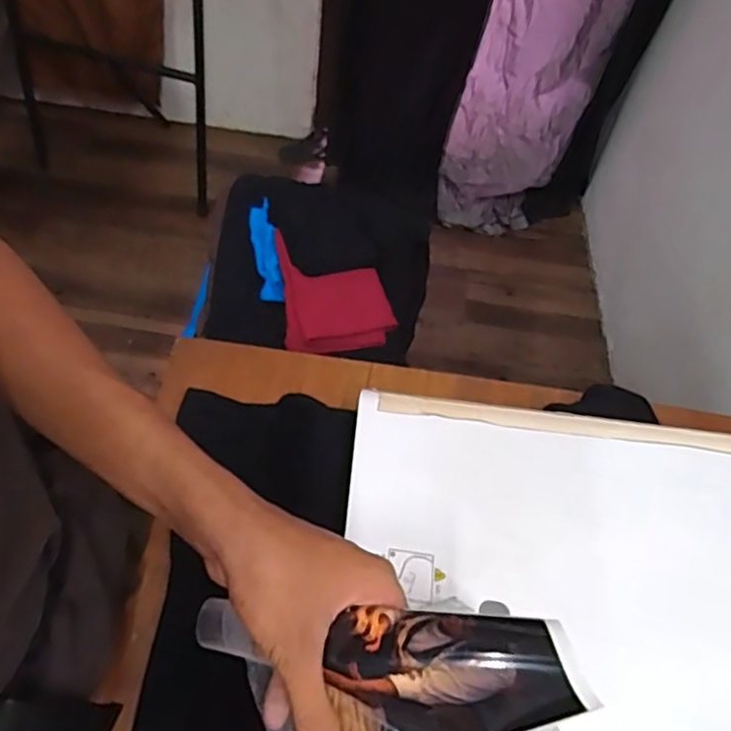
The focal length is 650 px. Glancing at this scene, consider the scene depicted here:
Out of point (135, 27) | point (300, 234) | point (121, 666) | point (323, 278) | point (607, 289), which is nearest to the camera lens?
point (121, 666)

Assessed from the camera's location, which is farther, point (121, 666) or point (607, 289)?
point (607, 289)

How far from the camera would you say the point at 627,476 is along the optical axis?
594 millimetres

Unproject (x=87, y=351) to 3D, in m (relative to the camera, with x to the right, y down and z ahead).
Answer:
(-0.161, -0.009, 0.368)

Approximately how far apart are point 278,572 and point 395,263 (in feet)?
2.977

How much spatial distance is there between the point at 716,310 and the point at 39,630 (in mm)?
2123

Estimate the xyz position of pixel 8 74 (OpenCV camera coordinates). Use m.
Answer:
(-1.094, -0.891, 1.855)

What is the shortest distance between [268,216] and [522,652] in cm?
99.1

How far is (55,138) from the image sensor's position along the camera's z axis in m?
2.005

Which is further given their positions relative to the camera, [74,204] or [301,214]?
[74,204]

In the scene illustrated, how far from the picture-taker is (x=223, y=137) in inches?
84.66

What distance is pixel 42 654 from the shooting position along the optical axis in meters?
0.410

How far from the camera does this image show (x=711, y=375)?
85.17 inches

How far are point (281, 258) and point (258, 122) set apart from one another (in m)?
1.219

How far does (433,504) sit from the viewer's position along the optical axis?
22.41 inches

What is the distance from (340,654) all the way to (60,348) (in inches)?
8.84

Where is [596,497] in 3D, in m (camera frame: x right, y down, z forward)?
(0.195, 0.109, 0.581)

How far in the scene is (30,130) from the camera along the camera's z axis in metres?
1.967

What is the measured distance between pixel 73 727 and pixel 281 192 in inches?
37.73

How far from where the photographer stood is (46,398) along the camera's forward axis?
359 millimetres

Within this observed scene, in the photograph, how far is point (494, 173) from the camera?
2.120 metres

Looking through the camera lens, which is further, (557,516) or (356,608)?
(557,516)

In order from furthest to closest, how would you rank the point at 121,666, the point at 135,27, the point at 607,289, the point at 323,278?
the point at 607,289 > the point at 135,27 > the point at 323,278 > the point at 121,666
